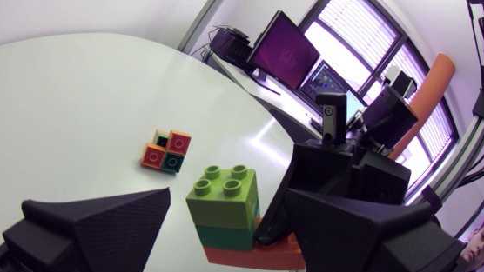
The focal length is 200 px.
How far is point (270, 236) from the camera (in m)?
0.096
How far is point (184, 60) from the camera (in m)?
0.852
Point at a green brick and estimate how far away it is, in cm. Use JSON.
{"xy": [222, 209], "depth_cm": 9.2}
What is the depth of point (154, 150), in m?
0.288
